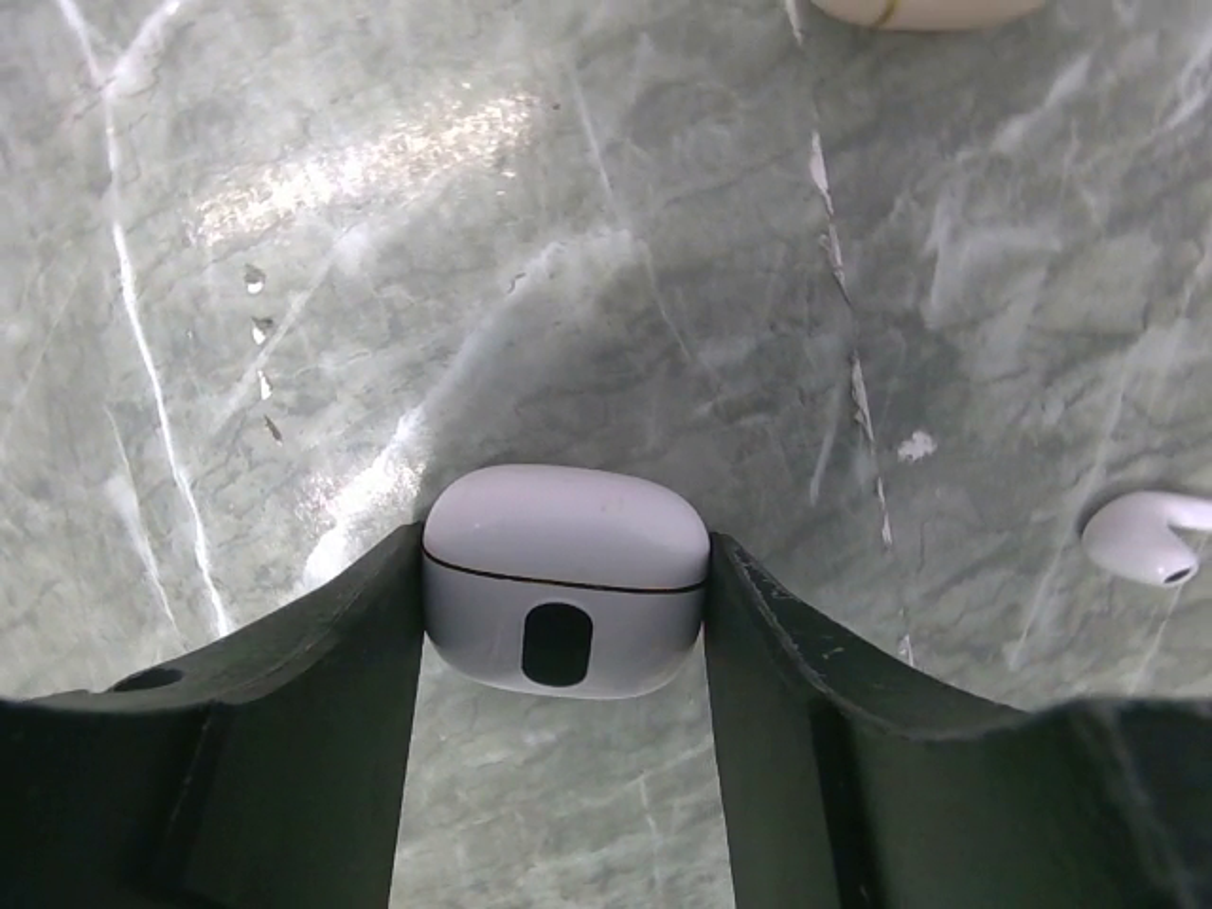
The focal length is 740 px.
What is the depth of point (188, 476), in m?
0.148
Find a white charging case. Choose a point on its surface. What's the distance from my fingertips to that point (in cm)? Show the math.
Where the fingertips would meet: pixel (574, 547), depth ≈ 14.9 cm
White charging case: pixel (565, 572), depth ≈ 12.6 cm
Ahead = object depth − fingertip depth = 12.6 − 14.9 = -2.3 cm
Right of the fingertips ≈ -0.1 cm
Down from the fingertips ≈ 0.2 cm
Total distance = √(ahead² + right² + down²) = √((-2.3)² + (-0.1)² + 0.2²) = 2.3 cm
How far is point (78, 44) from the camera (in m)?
0.119
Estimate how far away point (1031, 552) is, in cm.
15.2
